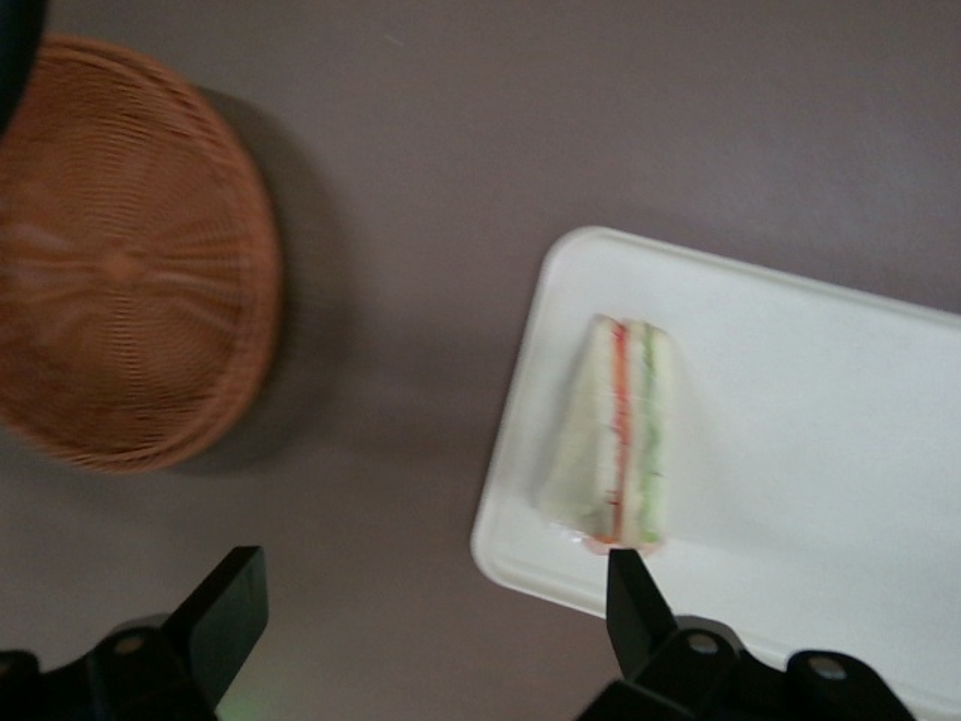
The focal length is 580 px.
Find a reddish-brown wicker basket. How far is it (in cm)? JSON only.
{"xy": [120, 271], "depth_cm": 43.5}
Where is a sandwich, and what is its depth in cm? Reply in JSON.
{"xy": [614, 437], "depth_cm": 39.8}
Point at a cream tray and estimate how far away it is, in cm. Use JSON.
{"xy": [811, 437], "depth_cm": 37.6}
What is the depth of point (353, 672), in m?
0.48
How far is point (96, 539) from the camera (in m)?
0.50
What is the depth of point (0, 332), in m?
0.45
